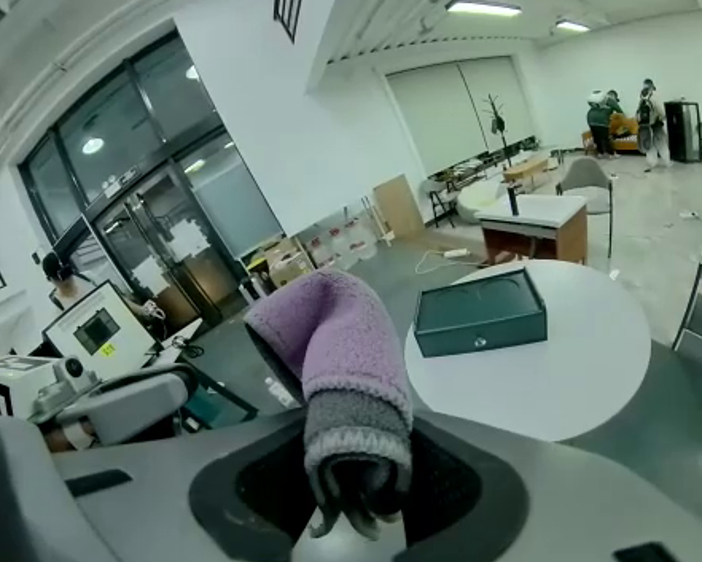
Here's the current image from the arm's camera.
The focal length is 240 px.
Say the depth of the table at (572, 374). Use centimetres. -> about 25.7 cm
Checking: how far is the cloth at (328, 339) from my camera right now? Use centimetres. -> about 9.0 cm
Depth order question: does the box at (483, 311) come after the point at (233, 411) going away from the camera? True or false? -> false
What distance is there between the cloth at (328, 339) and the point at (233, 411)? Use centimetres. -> about 191.6 cm
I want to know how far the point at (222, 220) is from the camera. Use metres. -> about 3.094 m
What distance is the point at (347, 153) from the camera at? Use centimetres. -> about 304.6 cm
